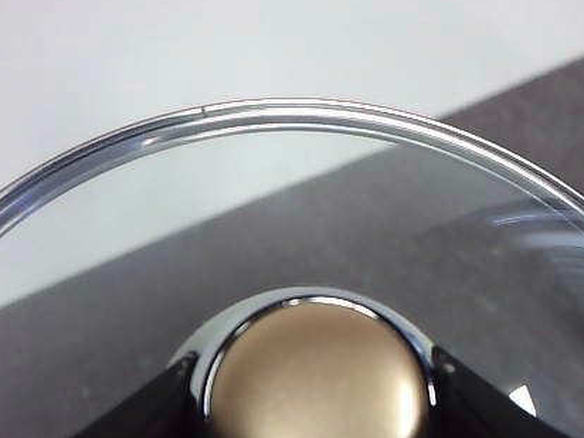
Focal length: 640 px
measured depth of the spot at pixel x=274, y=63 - 0.785 m
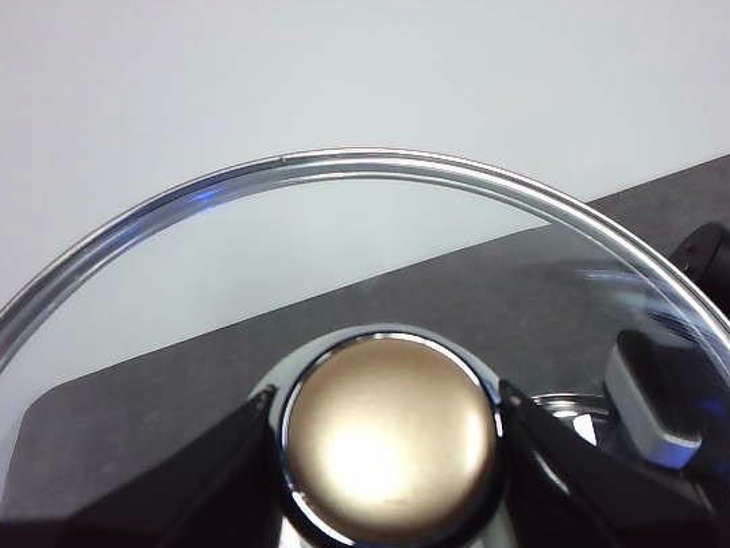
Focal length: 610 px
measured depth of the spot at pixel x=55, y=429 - 0.834 m
